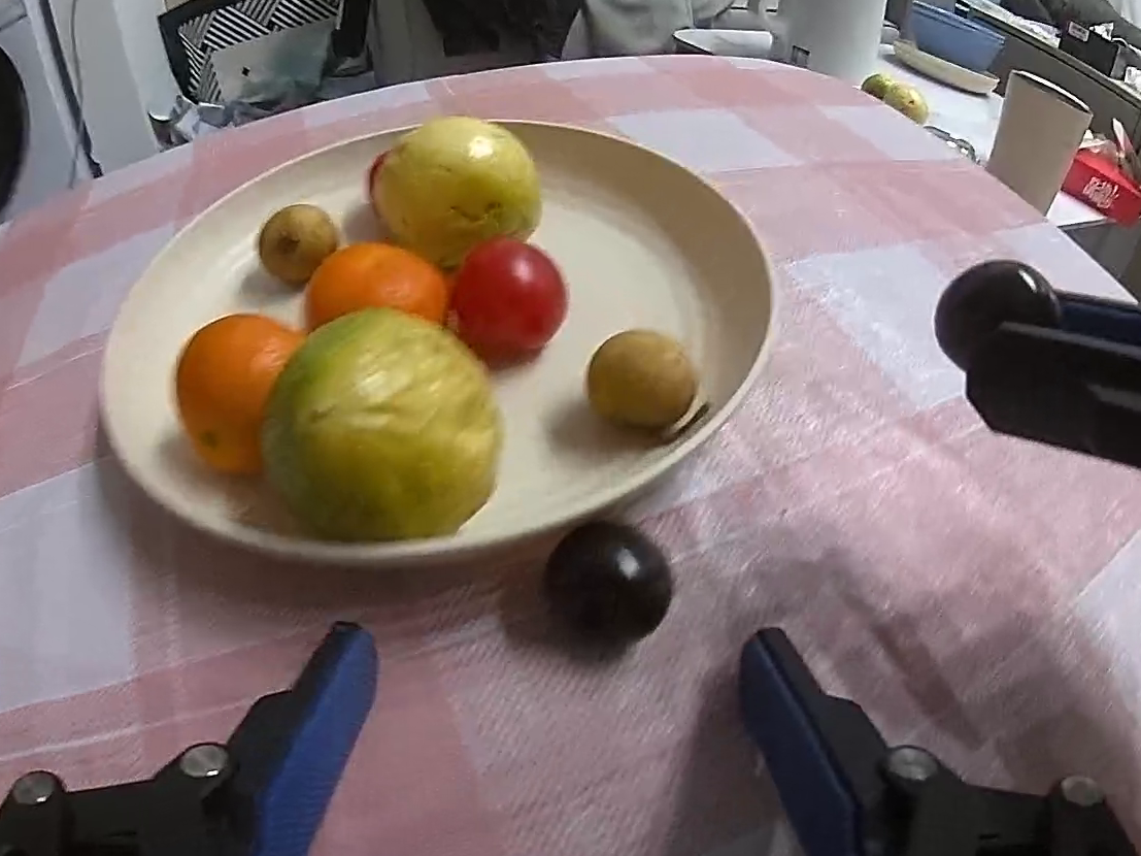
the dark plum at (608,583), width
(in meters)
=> 0.028 meters, roughly.
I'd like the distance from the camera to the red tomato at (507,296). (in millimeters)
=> Depth: 182 millimeters.
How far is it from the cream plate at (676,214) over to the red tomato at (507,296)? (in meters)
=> The distance is about 0.093 meters.
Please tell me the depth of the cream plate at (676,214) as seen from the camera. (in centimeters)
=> Approximately 23.2 centimeters.
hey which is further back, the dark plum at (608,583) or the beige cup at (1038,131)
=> The beige cup is further.
